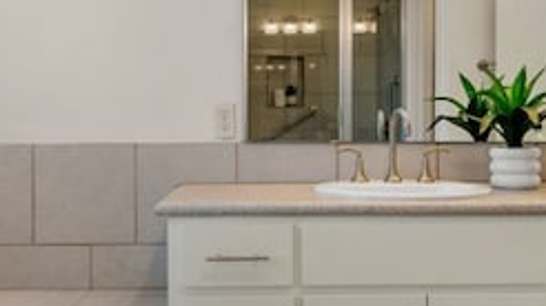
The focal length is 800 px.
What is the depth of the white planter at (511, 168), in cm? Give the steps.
Edges: (488, 168), (541, 168)
Actual span ≈ 15.1 cm
Span in the image = 541 − 488 = 53 px
Depth = focal length × actual span / span in the image = 800 × 15.1 / 53 = 227.9 cm
